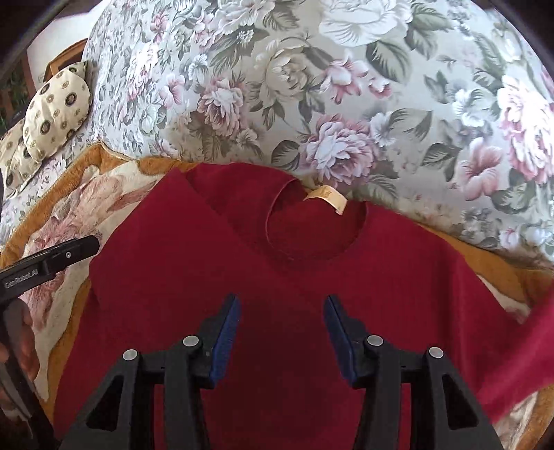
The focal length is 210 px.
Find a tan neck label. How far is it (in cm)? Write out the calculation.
Pixel: (327, 198)
Edge pixels: (312, 191), (346, 205)
Size in the image = sqrt((346 - 312)^2 + (205 - 191)^2) = 37 px
Physical size ≈ 3.7 cm
Distance from the camera = focal length * physical size / size in the image = 210 * 3.7 / 37 = 21.0 cm
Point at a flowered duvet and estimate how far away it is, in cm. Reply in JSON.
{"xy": [312, 104], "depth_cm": 17.7}
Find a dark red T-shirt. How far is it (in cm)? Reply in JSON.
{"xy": [243, 262], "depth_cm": 15.2}
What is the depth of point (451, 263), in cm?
14.1
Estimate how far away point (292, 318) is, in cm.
13.2
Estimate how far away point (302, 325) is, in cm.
13.0
